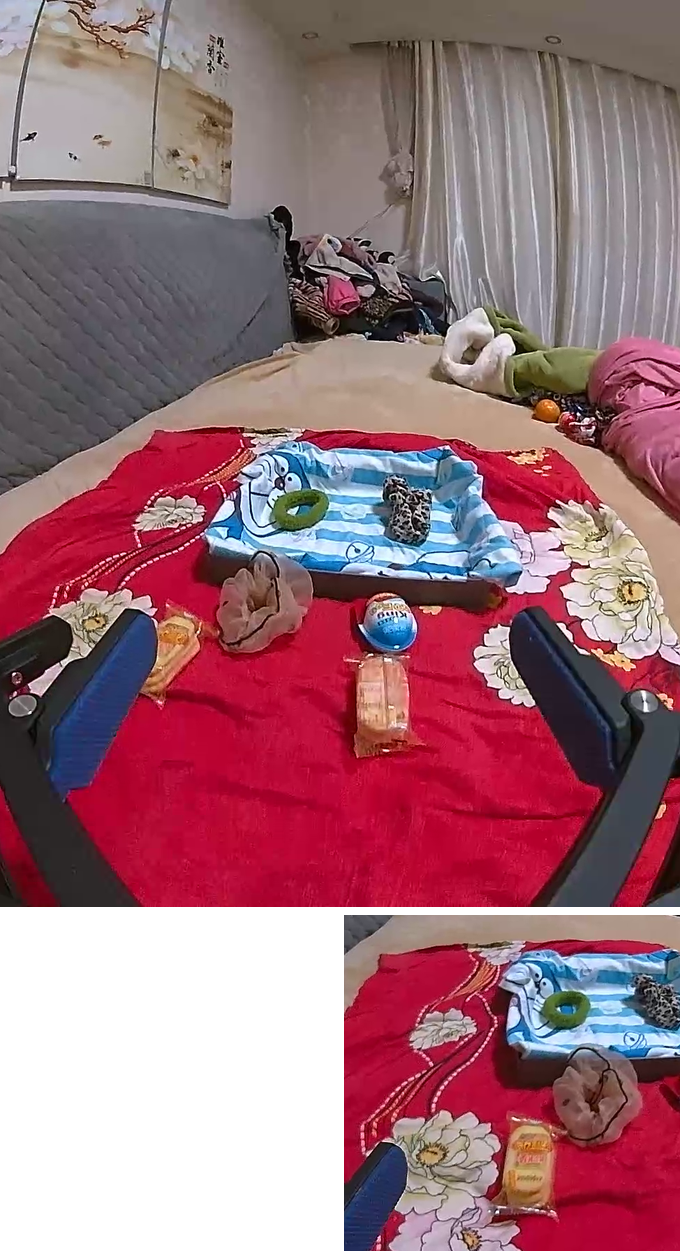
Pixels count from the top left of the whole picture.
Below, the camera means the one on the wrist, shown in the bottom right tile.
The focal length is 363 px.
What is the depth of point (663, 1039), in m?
0.494
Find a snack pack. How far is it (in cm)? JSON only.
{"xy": [529, 1167], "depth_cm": 28.5}
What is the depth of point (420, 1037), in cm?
45.6
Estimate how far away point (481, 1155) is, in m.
0.310
